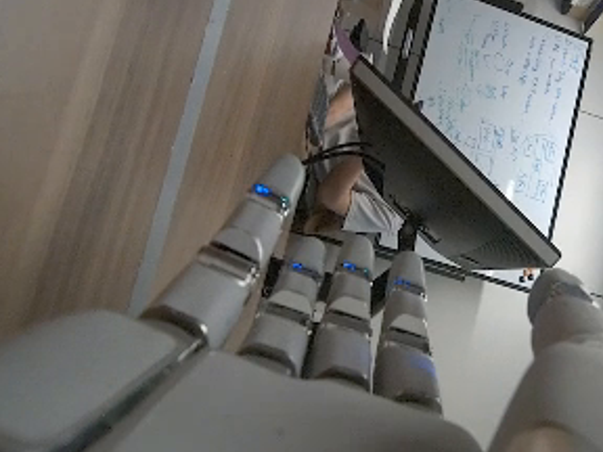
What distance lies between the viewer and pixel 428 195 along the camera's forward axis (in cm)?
72.4

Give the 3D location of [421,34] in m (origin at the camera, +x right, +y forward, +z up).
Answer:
(0.553, 2.103, 0.800)

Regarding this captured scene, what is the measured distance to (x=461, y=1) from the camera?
2.023 m

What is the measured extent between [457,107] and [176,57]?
1980mm

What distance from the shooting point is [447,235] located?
791 mm

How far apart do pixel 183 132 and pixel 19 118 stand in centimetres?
10.4

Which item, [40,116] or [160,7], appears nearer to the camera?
[40,116]

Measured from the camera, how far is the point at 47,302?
0.649 feet

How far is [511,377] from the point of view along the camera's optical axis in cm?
206.2

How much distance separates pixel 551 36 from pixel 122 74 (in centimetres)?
224.1

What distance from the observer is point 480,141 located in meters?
1.999

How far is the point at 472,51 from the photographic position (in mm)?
2024

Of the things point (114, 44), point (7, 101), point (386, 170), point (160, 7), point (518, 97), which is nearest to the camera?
point (7, 101)

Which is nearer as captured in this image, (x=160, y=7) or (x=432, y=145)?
(x=160, y=7)

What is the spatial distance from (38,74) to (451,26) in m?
2.152

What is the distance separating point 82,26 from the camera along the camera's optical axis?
0.186 metres

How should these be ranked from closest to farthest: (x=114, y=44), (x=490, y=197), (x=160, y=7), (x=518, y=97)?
(x=114, y=44) → (x=160, y=7) → (x=490, y=197) → (x=518, y=97)

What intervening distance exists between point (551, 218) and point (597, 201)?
440mm

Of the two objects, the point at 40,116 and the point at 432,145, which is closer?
the point at 40,116

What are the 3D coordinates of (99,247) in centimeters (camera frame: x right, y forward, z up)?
(-7.8, 22.3, -1.0)

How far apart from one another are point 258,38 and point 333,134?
122.5cm

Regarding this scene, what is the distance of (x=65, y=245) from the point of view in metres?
0.202

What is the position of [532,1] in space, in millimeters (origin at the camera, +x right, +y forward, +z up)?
(1145, 2183, 1045)
